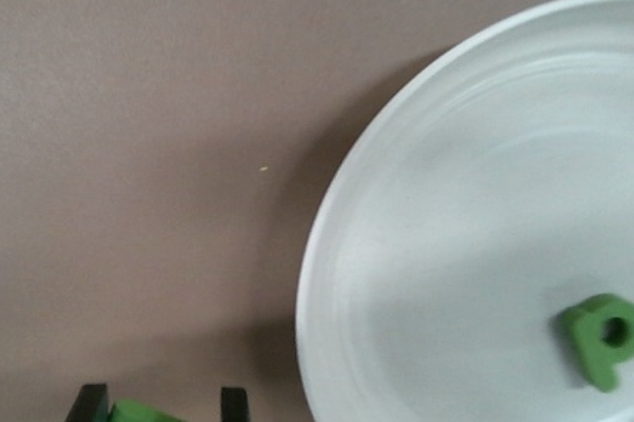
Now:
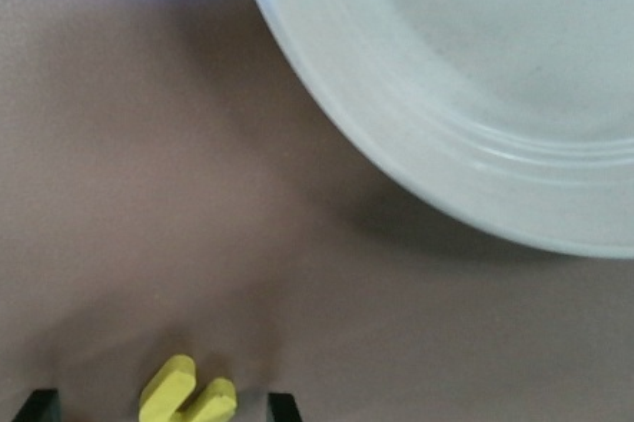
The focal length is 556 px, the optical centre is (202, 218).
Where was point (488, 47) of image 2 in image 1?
[438, 412]
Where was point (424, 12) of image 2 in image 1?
[402, 384]
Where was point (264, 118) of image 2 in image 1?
[293, 415]
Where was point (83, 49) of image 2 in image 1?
[194, 354]
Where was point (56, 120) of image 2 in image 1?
[166, 388]
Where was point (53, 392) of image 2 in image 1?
on the gripper
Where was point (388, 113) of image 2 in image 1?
out of view
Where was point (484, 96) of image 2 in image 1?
out of view
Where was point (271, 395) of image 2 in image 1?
on the gripper
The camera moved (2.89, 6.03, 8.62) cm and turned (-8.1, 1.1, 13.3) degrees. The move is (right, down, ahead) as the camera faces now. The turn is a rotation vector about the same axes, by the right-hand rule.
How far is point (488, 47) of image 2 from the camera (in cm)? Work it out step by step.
In image 1: (438, 412)
Lens distortion: small
Without the rotation = (438, 412) rotated by (8.1, -1.1, -13.3) degrees = (446, 272)
Shift in y = 272 - 47 = 225 px
Pixels from centre = 272 - 218 = 54 px
Depth = (focal length * move down - pixels from centre * move ahead) / shift = (556 * 6.03 - 54 * 8.62) / 225 = (3352.68 - 465.48) / 225 = 2887.2 / 225 = 12.8 cm
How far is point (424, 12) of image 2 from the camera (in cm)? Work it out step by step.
In image 1: (402, 384)
Lens distortion: small
Without the rotation = (402, 384) rotated by (8.1, -1.1, -13.3) degrees = (408, 254)
Shift in y = 254 - 12 = 242 px
Pixels from centre = 254 - 218 = 36 px
Depth = (focal length * move down - pixels from centre * move ahead) / shift = (556 * 6.03 - 36 * 8.62) / 242 = (3352.68 - 310.32) / 242 = 3042.36 / 242 = 12.6 cm
